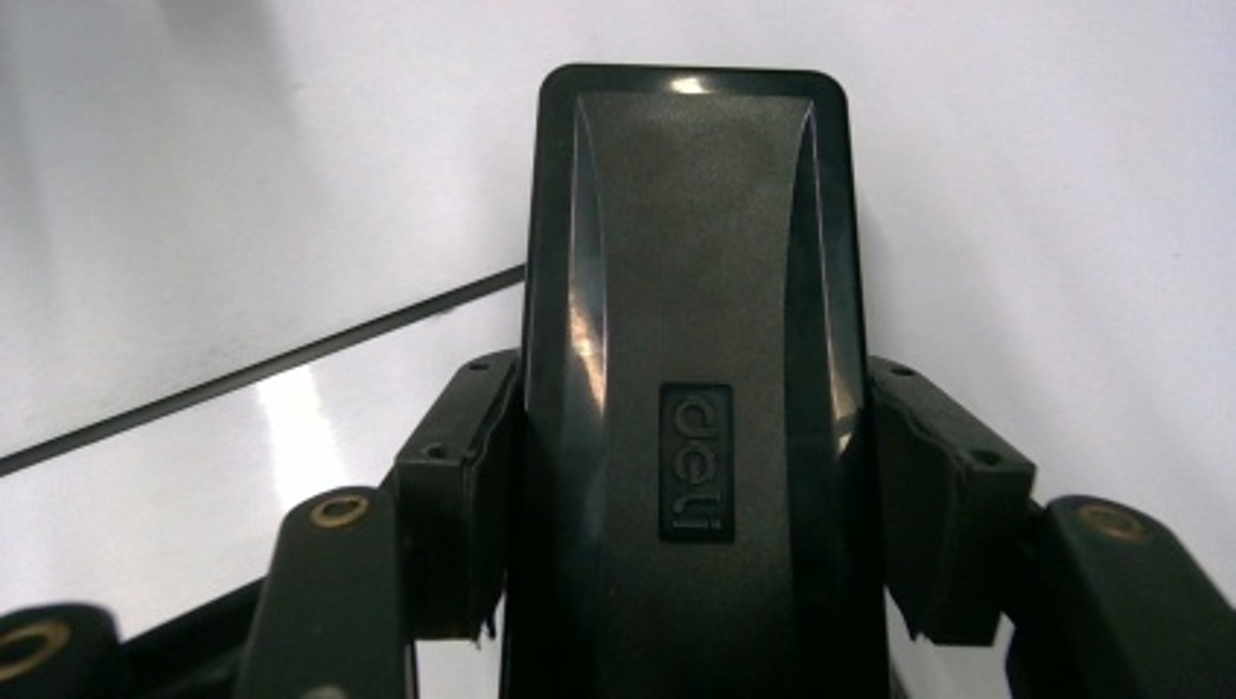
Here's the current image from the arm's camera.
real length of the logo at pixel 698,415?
1.9 cm
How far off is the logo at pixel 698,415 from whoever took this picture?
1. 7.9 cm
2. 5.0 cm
1
